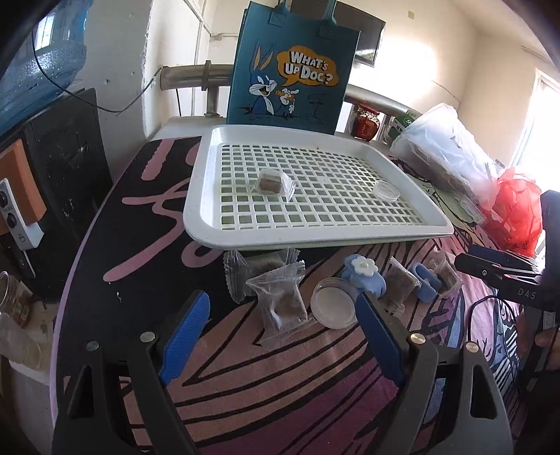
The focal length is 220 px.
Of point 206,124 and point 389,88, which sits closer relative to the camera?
point 206,124

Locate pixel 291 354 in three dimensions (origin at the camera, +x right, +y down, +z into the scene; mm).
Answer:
(6, 79, 126)

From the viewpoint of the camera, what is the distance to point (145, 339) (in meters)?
0.062

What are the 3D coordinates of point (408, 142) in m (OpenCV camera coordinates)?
(0.320, -0.232, 0.437)

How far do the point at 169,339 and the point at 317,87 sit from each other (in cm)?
51.1

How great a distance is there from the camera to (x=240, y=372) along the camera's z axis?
0.111 m

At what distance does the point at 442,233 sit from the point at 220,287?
0.248 metres

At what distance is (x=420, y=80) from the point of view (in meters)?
1.320

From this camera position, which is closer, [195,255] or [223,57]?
[195,255]

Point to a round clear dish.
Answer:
[332,308]

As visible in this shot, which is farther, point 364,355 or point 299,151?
point 299,151

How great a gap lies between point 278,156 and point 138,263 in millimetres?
238

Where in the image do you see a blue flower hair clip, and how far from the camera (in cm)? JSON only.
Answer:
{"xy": [363, 274], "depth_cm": 15.5}

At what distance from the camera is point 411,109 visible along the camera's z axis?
53.5 centimetres

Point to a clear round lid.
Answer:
(386, 190)

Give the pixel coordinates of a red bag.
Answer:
[518,214]

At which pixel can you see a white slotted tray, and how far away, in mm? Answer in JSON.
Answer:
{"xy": [196, 210], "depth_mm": 154}

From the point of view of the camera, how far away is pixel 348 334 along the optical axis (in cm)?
14.3

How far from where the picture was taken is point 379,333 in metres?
0.080

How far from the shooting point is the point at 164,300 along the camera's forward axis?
13.4cm

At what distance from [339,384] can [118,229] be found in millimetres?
229

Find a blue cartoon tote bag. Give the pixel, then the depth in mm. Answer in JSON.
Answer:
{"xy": [293, 66], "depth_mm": 358}

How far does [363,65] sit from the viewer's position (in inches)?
48.04
